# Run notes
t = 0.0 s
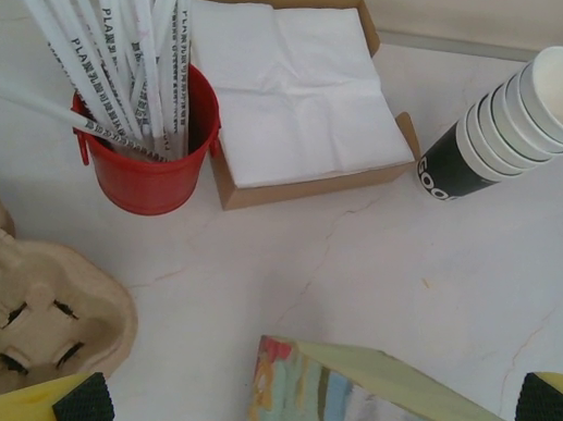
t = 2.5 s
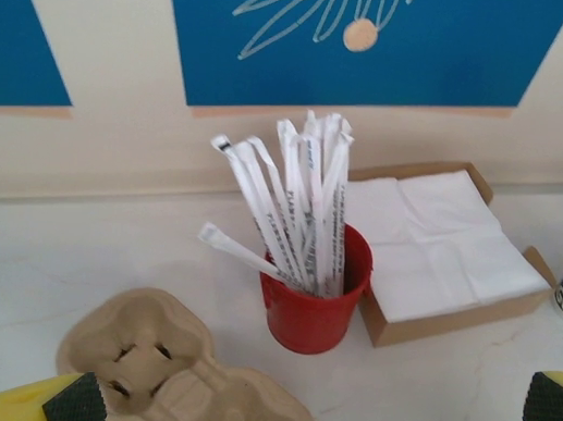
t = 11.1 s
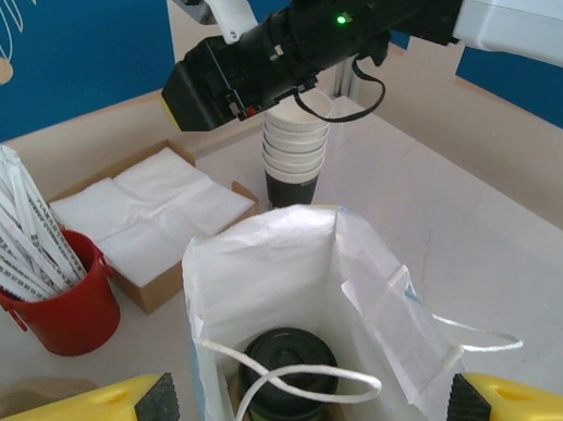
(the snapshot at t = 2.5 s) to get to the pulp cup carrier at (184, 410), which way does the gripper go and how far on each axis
92 mm left, then 182 mm down, then 159 mm forward
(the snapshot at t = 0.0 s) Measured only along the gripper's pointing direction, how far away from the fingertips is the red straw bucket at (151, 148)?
276 mm
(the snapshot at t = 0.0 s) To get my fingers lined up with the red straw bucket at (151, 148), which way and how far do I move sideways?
129 mm left
